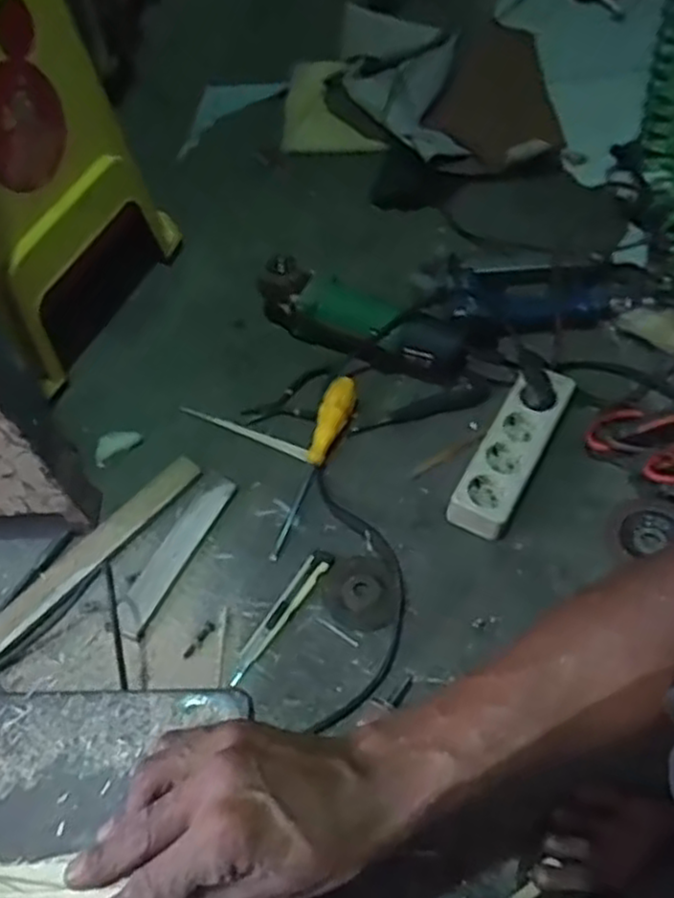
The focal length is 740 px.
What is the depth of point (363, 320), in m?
0.83
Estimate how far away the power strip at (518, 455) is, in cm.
75.6
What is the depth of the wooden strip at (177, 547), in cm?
75.1
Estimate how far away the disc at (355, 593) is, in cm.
71.7
